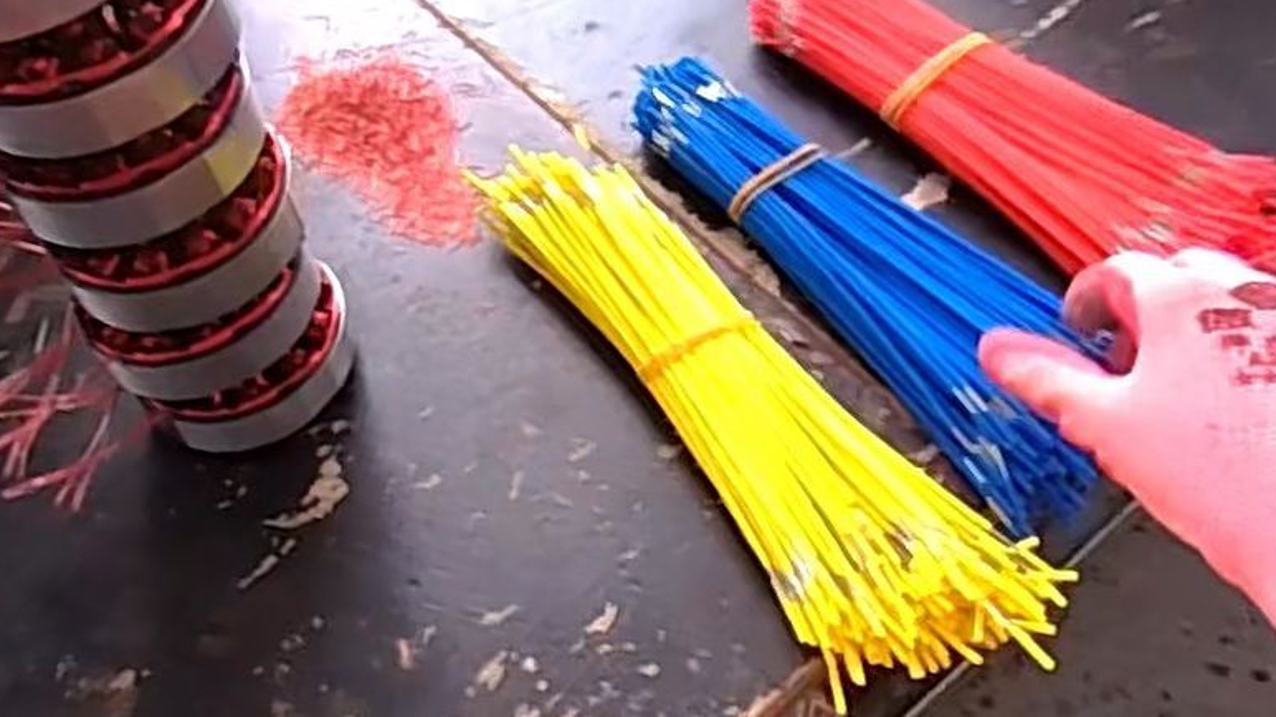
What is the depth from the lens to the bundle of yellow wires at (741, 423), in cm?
43.6
